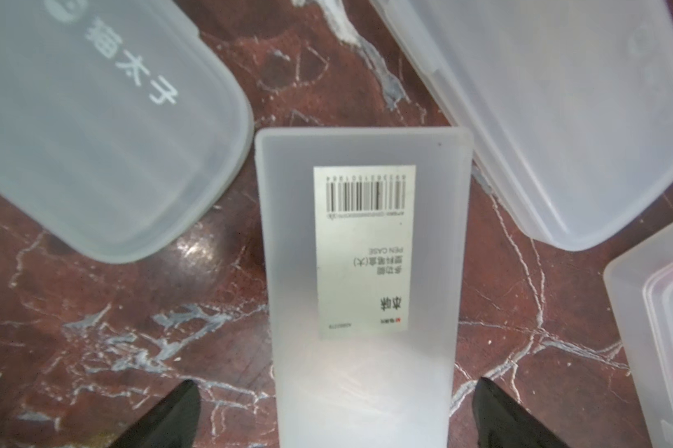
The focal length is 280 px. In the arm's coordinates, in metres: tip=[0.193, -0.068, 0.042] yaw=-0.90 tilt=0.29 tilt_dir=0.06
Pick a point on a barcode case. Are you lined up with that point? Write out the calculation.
Barcode case: at (361, 414)
Spot straight below the gripper: (331, 372)
Offset right in the image ≈ 0.012 m
Offset up in the image ≈ -0.021 m
Image right, in the arm's axes = (cos(yaw), sin(yaw)) = (cos(-0.90), sin(-0.90)) = (0.622, -0.783)
Image up, in the arm's axes = (-sin(yaw), cos(yaw)) = (0.783, 0.622)
Move = offset right * image right + offset up * image up = 0.012 * (0.622, -0.783) + (-0.021) * (0.783, 0.622) = (-0.009, -0.022) m
Goal = tip + move = (0.193, -0.068) + (-0.009, -0.022) = (0.184, -0.090) m
Distance to move = sqrt((-0.009)^2 + (-0.022)^2) = 0.024 m
Lined up (within 0.02 m)? 0.024 >= 0.02, so no
